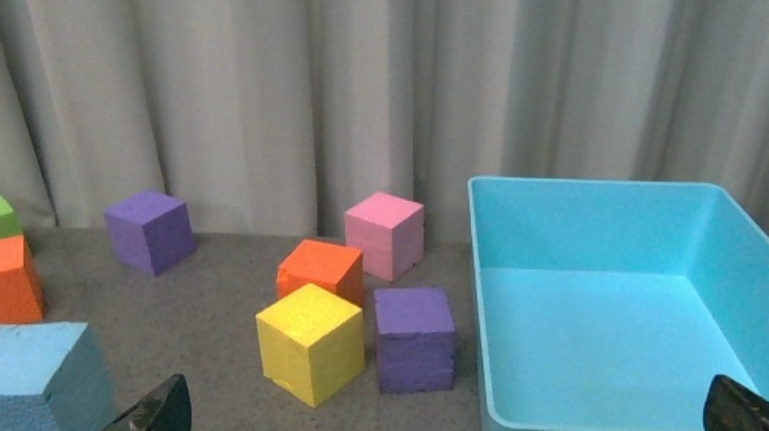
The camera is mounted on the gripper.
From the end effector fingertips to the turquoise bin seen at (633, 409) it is 0.424 m.
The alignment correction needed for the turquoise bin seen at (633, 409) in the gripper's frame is 0.180 m to the right and 0.270 m down.
